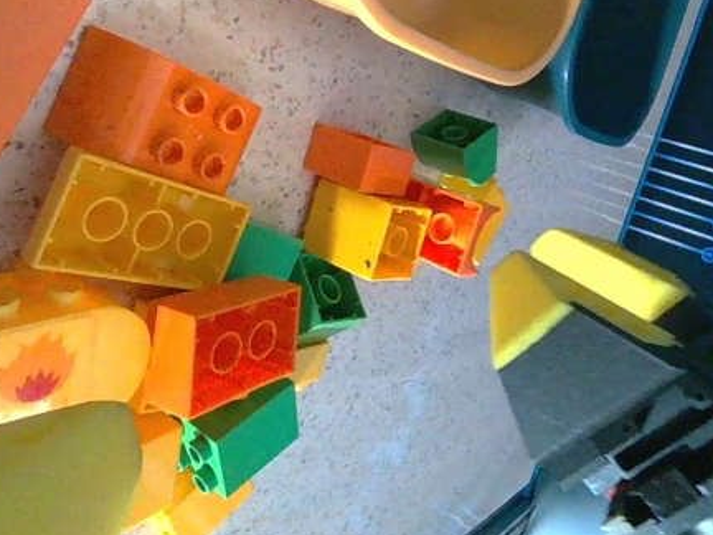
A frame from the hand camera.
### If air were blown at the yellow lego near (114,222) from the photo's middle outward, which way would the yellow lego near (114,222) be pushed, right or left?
left

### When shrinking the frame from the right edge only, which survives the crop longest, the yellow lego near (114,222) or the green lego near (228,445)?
the yellow lego

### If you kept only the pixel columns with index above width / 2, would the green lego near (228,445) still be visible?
no

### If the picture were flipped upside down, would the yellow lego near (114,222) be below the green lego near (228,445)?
yes

